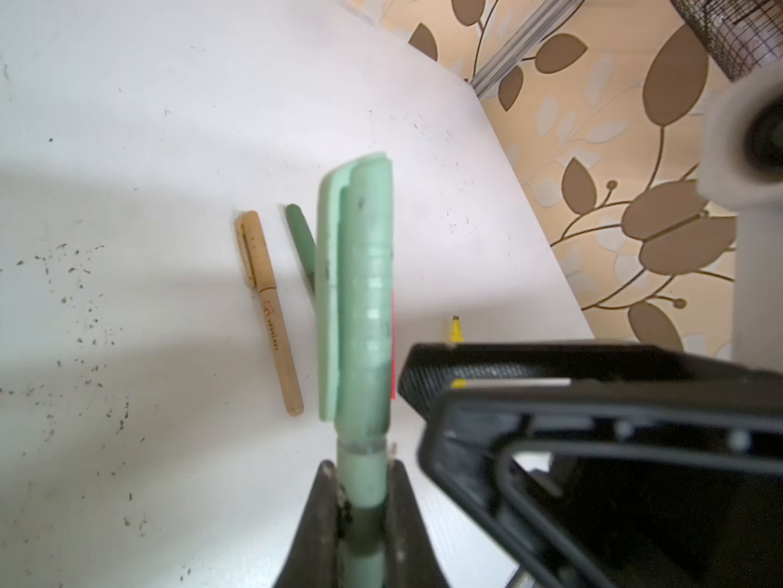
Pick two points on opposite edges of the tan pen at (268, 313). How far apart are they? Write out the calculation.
True size ≈ 13.5 cm
Opposite edges: (244, 212), (294, 416)
Size in the image = √((294 - 244)² + (416 - 212)²) = 210 px
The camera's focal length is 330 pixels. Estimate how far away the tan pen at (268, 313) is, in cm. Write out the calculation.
Distance = focal length × true size / size in the image = 330 × 13.5 / 210 = 21.2 cm
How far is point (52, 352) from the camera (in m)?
0.152
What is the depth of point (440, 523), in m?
0.245
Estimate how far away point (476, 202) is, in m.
0.511
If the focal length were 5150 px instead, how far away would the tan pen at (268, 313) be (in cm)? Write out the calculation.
Distance = focal length × true size / size in the image = 5150 × 13.5 / 210 = 331.1 cm
